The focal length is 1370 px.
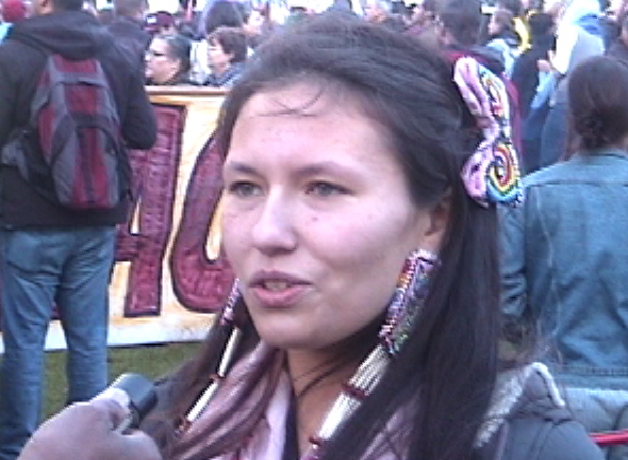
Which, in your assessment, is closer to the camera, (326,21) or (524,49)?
(326,21)

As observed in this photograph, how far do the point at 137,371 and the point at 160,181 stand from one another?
43.0 inches

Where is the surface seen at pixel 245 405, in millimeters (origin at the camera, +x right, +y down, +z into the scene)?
(-95, 241, 1891)

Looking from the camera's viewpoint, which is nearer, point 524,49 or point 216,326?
point 216,326

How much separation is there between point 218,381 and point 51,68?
136 inches

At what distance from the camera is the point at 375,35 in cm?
182

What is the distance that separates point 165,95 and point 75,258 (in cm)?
223

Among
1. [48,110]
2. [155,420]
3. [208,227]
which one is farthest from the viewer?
[208,227]

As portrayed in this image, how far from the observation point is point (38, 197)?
5351 mm

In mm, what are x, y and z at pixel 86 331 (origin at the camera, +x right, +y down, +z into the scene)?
(-967, 432, 5836)

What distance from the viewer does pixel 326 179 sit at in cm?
165

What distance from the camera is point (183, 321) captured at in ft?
26.5

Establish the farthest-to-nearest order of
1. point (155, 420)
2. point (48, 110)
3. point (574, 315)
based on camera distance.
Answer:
point (48, 110)
point (574, 315)
point (155, 420)

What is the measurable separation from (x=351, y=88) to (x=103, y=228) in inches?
158

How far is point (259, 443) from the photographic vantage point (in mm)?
1846

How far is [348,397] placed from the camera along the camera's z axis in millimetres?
1728

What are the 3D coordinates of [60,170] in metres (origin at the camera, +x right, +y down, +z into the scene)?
(-0.97, -0.22, 5.22)

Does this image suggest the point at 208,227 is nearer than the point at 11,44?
No

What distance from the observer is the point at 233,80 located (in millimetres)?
1930

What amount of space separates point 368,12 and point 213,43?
500 centimetres

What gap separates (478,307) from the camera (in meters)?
1.77

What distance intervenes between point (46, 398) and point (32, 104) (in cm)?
212

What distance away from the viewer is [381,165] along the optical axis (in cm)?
169
